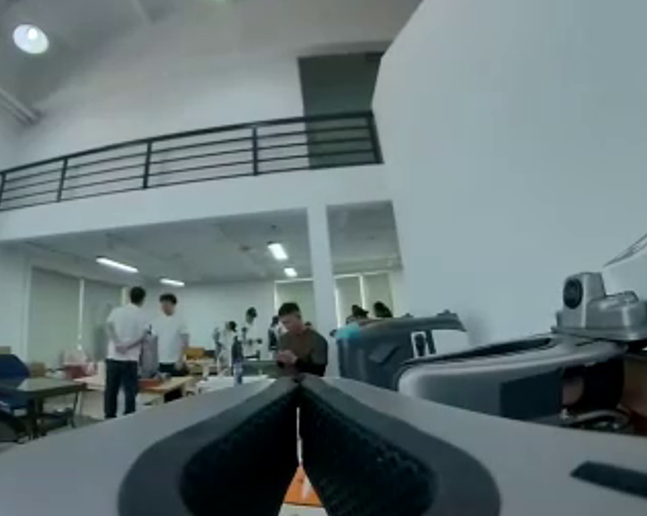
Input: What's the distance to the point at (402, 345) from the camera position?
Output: 66.5 inches
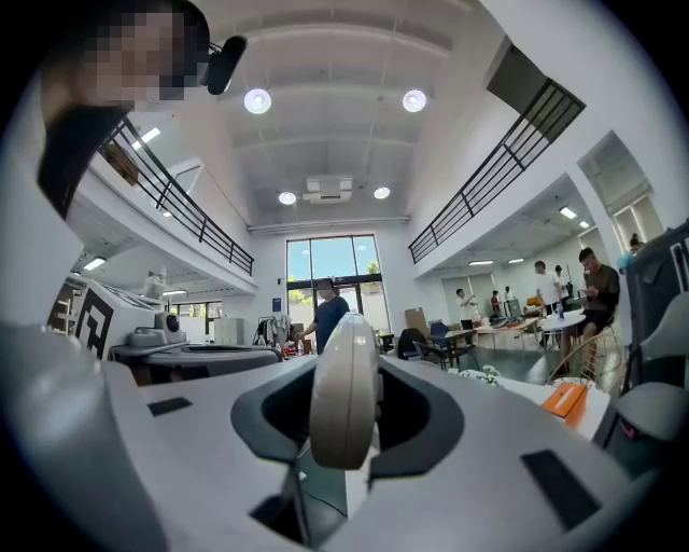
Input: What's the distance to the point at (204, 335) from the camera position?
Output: 151.8 inches
